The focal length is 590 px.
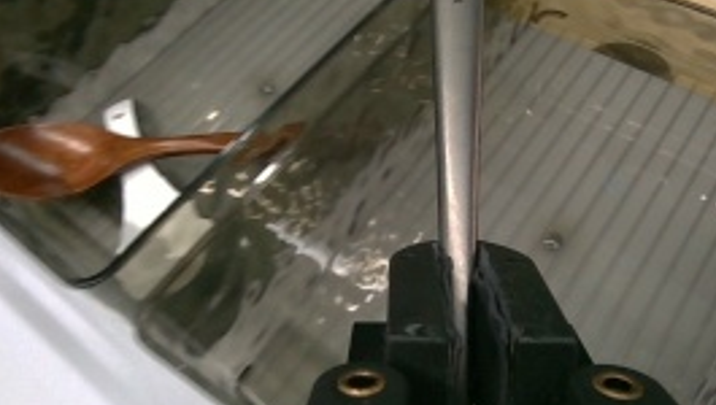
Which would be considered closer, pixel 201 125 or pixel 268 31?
pixel 201 125

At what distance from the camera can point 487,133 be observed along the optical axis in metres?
0.280

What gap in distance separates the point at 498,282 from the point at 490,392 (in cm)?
1.6

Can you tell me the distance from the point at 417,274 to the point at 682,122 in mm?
233

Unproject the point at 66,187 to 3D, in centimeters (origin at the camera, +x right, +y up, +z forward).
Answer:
(-12.9, 0.6, 26.9)

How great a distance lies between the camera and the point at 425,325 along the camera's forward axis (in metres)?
0.076

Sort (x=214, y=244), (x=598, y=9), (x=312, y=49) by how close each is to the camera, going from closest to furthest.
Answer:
(x=214, y=244)
(x=598, y=9)
(x=312, y=49)

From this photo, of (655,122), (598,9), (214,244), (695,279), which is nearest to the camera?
(214,244)

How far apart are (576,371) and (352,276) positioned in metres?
0.182

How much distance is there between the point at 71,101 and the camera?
1.083 ft

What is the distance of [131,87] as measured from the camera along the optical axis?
33.4cm

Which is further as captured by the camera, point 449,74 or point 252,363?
point 252,363

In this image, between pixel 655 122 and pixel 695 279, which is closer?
pixel 695 279

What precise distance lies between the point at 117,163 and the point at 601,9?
24.4 cm

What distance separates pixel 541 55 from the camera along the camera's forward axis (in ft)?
0.989

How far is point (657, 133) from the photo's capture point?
265 mm

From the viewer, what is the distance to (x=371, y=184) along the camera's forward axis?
256mm

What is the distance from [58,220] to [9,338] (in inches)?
2.33

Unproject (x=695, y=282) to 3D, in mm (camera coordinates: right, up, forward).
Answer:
(136, -32, 225)

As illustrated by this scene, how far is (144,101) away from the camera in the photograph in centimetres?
32.7

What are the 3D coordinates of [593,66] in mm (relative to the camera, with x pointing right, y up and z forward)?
(118, 68, 293)

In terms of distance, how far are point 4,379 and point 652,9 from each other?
0.336 meters

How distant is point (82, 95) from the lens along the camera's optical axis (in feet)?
1.087
